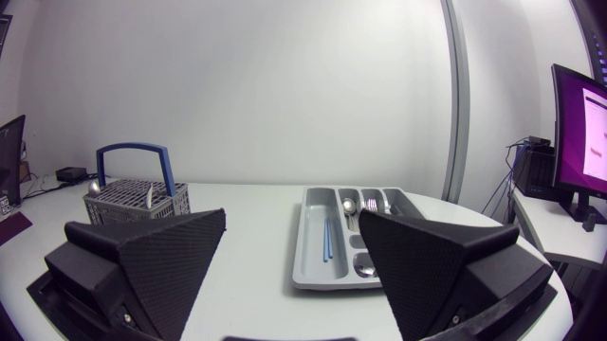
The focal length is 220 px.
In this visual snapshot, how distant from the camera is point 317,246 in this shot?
1.326 ft

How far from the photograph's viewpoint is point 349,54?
0.728m

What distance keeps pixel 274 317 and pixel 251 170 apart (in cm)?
62.1

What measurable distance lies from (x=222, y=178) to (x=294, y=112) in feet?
1.243

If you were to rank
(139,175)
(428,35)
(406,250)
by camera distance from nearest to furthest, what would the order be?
(406,250) < (428,35) < (139,175)

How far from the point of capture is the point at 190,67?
72.2 cm

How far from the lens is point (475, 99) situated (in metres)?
0.739

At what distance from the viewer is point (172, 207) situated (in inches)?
13.22

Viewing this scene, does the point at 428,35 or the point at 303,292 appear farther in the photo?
the point at 428,35

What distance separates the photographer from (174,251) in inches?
2.42

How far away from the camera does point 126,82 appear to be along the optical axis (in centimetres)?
71.7

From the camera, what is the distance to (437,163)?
2.685 ft

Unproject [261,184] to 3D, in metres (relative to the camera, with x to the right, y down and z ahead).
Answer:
(-0.129, 0.095, 0.822)

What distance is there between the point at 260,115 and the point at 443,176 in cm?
85.4

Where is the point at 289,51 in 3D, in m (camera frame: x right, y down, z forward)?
(-0.019, -0.397, 0.722)

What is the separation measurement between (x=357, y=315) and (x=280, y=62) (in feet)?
2.533

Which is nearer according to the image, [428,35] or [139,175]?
[428,35]

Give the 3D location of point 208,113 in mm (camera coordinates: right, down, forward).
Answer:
(-330, -177, 762)

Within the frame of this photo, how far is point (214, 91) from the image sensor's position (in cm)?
74.6

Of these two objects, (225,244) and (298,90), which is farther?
(298,90)

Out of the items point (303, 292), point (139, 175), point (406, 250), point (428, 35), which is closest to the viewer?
point (406, 250)

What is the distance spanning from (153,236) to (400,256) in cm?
8.8

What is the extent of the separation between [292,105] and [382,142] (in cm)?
37.9
